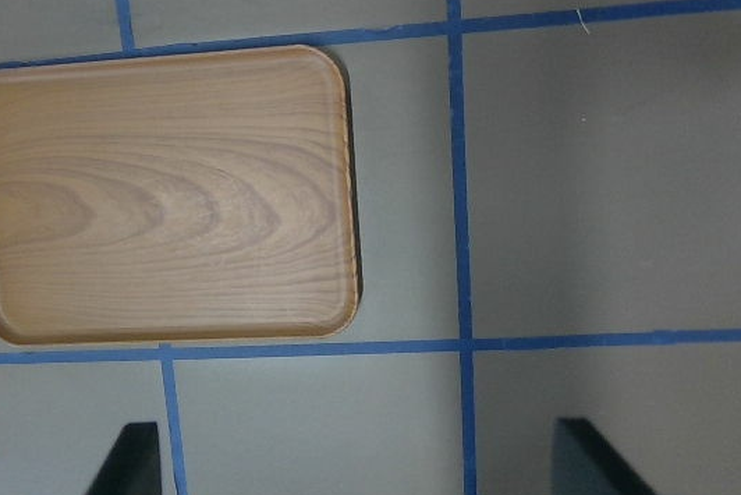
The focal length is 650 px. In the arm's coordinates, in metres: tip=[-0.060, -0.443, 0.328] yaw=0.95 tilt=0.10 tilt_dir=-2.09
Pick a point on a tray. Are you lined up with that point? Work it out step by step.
Tray: pixel (153, 198)
Spot straight below the gripper: (365, 225)
Offset right in the image ≈ -0.164 m
Offset up in the image ≈ 0.023 m
Image right, in the arm's axes = (cos(yaw), sin(yaw)) = (cos(0.95), sin(0.95)) = (0.582, 0.813)
Image up, in the arm's axes = (-sin(yaw), cos(yaw)) = (-0.813, 0.582)
Move = offset right × image right + offset up × image up = -0.164 × (0.582, 0.813) + 0.023 × (-0.813, 0.582) = (-0.114, -0.120) m
New position = tip + move = (-0.060, -0.443) + (-0.114, -0.120) = (-0.174, -0.563) m
Length of the move = √((-0.114)² + (-0.120)²) = 0.166 m
Lined up (within 0.02 m)? 0.166 ≥ 0.02, so no
